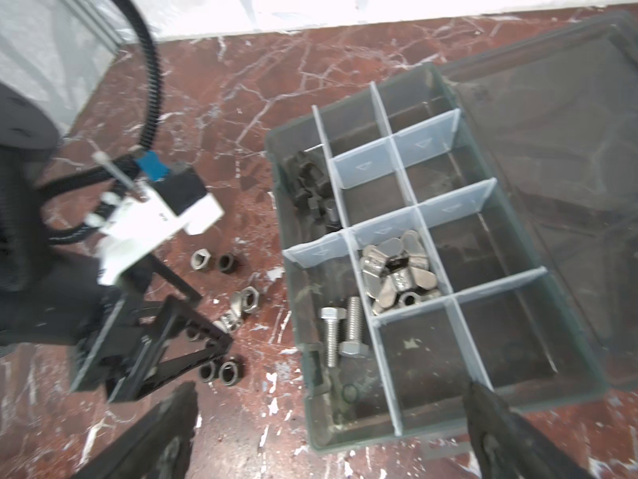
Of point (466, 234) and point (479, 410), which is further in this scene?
point (466, 234)

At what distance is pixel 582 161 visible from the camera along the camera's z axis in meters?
0.248

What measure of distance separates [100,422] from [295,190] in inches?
13.04

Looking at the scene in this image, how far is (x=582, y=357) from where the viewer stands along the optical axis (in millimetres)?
171

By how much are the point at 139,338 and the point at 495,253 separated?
0.957 feet

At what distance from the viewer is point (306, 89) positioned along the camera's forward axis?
393 mm

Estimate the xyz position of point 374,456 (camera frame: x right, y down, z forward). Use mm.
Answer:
(46, 169, 223)

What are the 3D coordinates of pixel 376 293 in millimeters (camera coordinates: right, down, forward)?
(52, 46, 243)

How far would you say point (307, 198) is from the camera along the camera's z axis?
309 mm

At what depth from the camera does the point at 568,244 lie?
22.9 centimetres

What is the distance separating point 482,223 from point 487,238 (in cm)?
1.4

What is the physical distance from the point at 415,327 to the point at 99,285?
0.246 metres

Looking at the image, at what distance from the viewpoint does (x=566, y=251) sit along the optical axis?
0.749ft

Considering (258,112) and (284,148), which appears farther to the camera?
(258,112)

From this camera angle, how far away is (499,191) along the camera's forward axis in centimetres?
21.5

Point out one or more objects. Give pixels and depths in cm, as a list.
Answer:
- lid [597, 187]: 23.7 cm

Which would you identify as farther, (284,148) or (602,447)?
(284,148)

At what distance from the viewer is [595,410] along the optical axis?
0.191 metres
